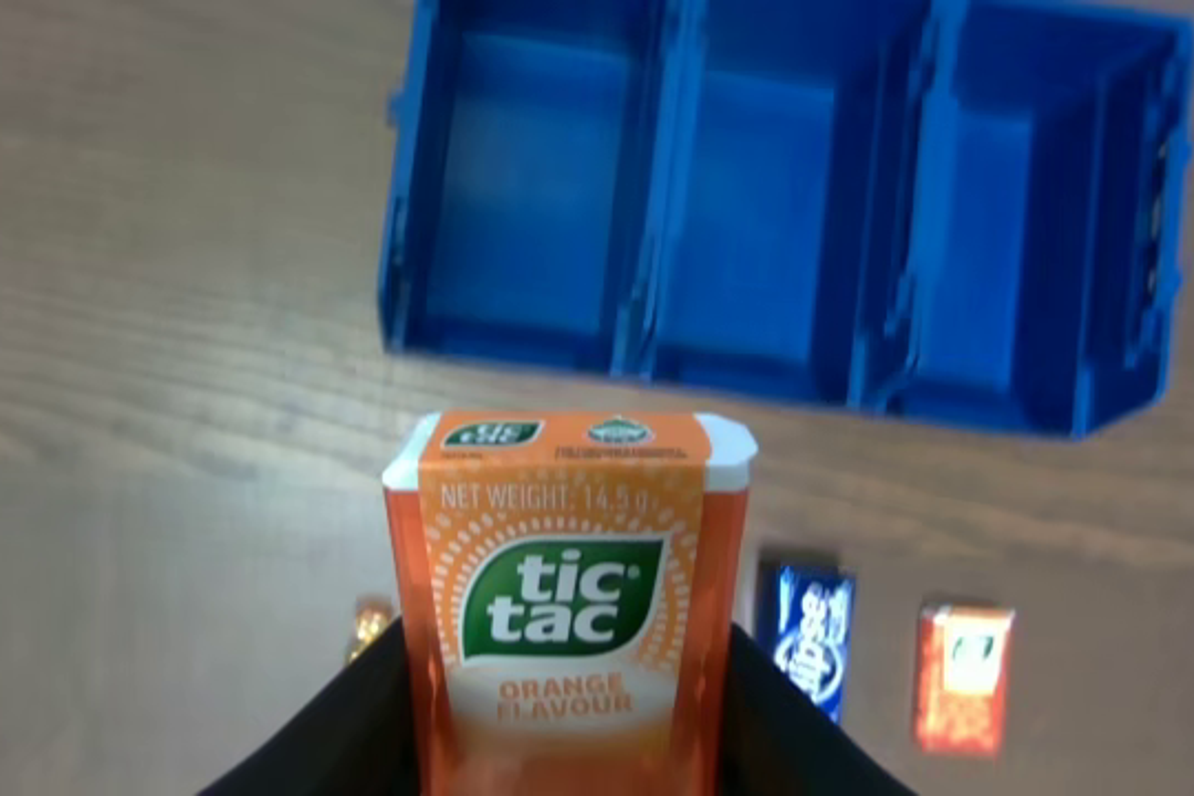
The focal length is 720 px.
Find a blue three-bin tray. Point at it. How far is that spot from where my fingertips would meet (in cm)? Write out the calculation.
Where the fingertips would meet: pixel (554, 665), depth ~ 9.6 cm
Blue three-bin tray: pixel (790, 200), depth ~ 34.6 cm
Ahead = object depth - fingertip depth = 34.6 - 9.6 = 25.0 cm
Right of the fingertips ~ 11.5 cm
Down from the fingertips ~ -13.3 cm
Straight-line distance = sqrt(ahead**2 + right**2 + down**2) = sqrt(25.0**2 + 11.5**2 + (-13.3)**2) = 30.6 cm
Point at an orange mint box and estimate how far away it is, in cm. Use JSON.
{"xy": [573, 598], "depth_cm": 7.2}
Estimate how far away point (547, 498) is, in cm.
6.8
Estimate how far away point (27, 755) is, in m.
0.307
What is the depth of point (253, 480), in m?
0.320
